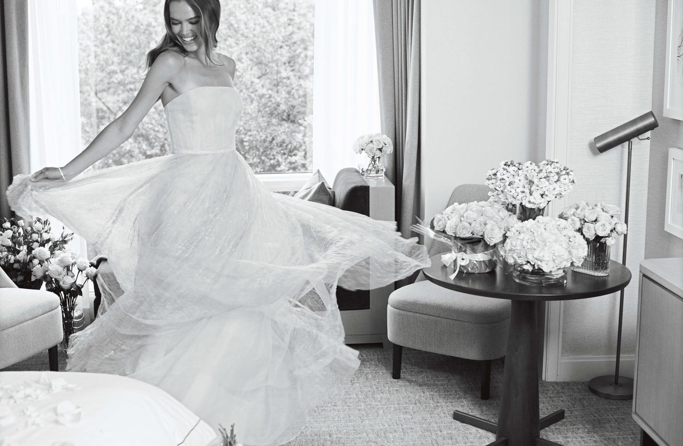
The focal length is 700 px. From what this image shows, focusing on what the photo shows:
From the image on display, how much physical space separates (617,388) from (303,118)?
2.78 m

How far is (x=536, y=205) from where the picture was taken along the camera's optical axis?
2770 millimetres

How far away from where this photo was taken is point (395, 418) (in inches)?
126

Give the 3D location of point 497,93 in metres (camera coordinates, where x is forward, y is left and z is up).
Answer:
(3.81, -0.84, 0.70)

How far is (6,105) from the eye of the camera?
4.39 m

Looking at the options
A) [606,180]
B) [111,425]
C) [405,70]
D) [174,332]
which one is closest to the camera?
[111,425]

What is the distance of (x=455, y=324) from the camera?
11.0 ft

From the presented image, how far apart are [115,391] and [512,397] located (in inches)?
67.9

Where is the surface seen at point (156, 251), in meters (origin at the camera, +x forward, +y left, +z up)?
(2.33, 0.61, -0.09)

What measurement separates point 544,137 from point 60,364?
2.87m

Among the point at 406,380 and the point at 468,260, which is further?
the point at 406,380

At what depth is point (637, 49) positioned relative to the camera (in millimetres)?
3309

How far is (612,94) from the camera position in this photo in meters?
3.34

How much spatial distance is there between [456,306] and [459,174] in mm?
884

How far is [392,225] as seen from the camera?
9.00 ft

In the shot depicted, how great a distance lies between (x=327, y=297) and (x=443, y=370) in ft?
5.30

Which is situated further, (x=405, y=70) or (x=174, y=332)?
(x=405, y=70)

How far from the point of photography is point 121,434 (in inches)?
57.8

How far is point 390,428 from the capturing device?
10.2 ft

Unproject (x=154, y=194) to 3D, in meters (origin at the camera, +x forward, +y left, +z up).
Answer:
(2.44, 0.65, 0.10)

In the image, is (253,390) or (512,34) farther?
(512,34)

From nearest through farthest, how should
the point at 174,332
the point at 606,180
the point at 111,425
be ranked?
1. the point at 111,425
2. the point at 174,332
3. the point at 606,180

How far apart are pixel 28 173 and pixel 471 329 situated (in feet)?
9.62
